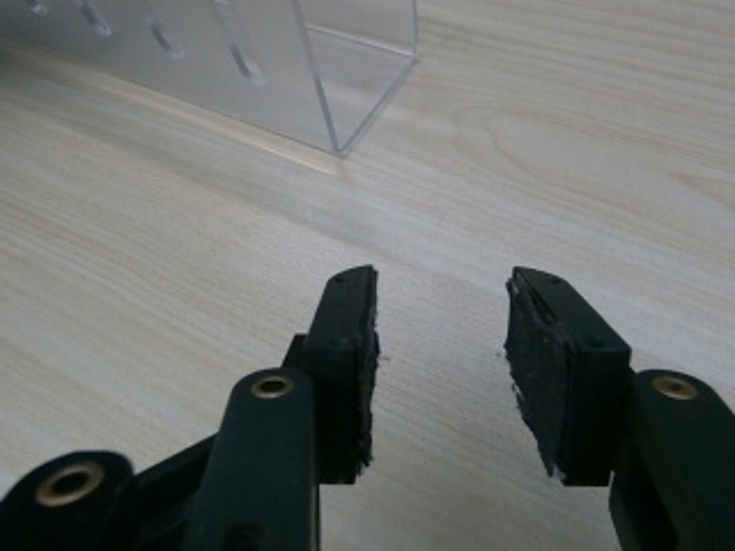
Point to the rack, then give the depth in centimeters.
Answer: <361, 79>, 21.3 centimeters
